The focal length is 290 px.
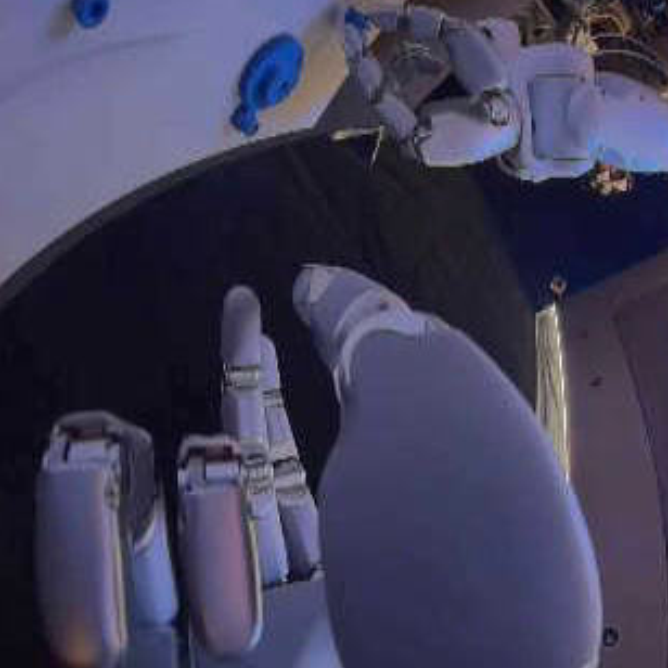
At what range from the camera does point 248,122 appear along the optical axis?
24.0 centimetres

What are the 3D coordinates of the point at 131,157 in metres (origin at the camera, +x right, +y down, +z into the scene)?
(-0.143, -0.109, 0.173)

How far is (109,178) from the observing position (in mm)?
167

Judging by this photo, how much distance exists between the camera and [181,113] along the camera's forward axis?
0.185 m

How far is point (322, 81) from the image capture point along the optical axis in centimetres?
29.9

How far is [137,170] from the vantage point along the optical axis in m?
0.188

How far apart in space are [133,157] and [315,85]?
0.209 m

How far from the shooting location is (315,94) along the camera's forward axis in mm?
317

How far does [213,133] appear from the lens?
0.771 ft

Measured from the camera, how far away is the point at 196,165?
251 mm

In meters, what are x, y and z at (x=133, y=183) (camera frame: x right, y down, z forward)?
(-0.155, -0.102, 0.194)

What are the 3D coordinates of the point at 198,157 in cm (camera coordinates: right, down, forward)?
(-12.3, -13.6, 24.4)

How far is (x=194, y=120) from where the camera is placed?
20.2 cm
